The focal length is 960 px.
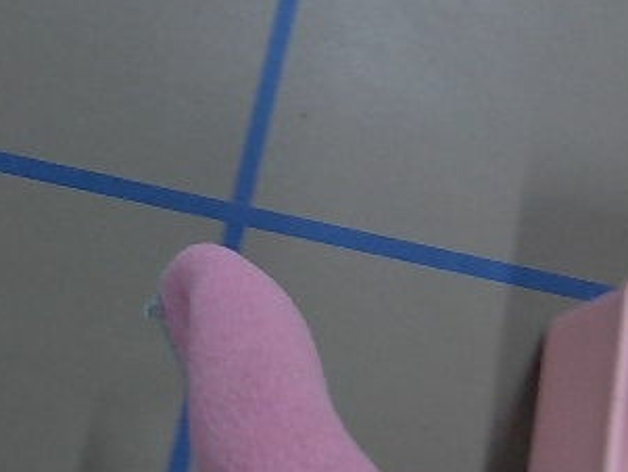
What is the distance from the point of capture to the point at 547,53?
0.51m

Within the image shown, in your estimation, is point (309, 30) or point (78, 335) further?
point (309, 30)

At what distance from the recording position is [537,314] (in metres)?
0.49

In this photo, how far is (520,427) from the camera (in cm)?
47.9

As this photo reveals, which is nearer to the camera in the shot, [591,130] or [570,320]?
[570,320]

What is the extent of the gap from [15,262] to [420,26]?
0.780 feet

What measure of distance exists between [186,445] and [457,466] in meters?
0.13

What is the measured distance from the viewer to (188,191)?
47.3 centimetres

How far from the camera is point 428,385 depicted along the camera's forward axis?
18.72 inches

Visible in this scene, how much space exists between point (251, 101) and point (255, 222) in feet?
0.20

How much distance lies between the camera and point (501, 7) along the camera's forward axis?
513mm

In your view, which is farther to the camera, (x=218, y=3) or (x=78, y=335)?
(x=218, y=3)

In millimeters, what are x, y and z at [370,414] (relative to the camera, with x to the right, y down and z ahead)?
(27, 86, 469)

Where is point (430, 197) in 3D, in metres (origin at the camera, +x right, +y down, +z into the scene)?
(0.058, -0.019, 0.491)

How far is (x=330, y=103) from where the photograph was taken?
0.49 metres

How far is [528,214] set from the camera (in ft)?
1.63

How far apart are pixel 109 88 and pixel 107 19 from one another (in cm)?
3.6

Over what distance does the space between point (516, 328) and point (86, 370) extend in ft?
0.69

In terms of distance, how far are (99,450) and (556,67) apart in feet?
0.99

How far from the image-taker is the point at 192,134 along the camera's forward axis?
1.568ft

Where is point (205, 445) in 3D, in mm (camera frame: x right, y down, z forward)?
(-23, 44, 204)
